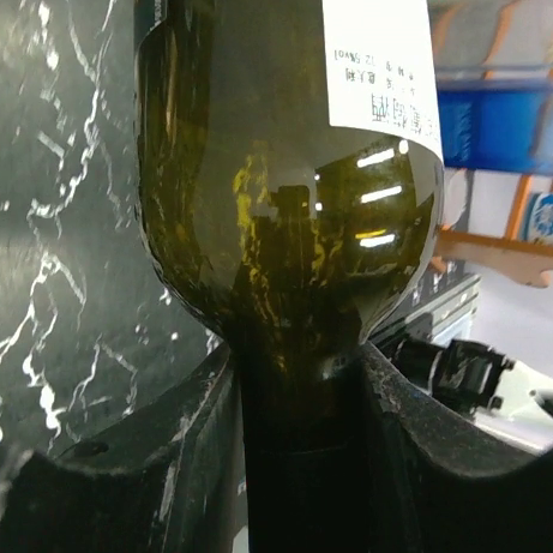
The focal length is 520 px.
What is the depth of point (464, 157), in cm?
39.8
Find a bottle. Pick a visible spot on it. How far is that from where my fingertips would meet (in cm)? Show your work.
Where the fingertips would meet: pixel (297, 333), depth ≈ 14.9 cm
Bottle: pixel (292, 151), depth ≈ 9.9 cm
Ahead = object depth − fingertip depth = 9.9 − 14.9 = -5.0 cm
Right of the fingertips ≈ 0.0 cm
Down from the fingertips ≈ -4.0 cm
Distance = √(ahead² + right² + down²) = √((-5.0)² + 0.0² + (-4.0)²) = 6.4 cm
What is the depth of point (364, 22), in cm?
9.9
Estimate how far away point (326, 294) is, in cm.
10.5
